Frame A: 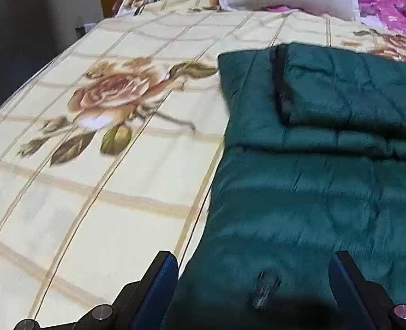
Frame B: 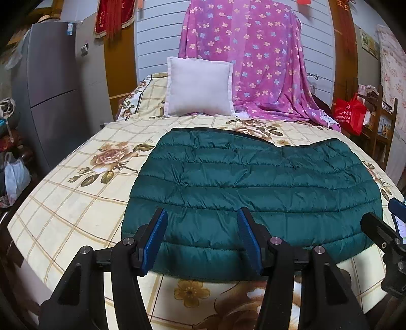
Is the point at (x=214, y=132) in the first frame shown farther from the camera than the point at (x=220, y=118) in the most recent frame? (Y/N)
N
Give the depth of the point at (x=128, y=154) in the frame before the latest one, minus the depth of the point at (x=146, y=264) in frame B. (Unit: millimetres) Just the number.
240
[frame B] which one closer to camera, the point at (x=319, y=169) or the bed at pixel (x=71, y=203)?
point at (x=319, y=169)
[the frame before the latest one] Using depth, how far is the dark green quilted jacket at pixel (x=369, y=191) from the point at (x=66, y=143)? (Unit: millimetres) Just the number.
341
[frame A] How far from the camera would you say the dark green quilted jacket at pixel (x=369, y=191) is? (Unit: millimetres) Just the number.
192
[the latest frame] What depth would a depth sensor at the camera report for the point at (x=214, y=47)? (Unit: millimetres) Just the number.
805
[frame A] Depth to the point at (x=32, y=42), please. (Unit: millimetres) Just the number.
1231
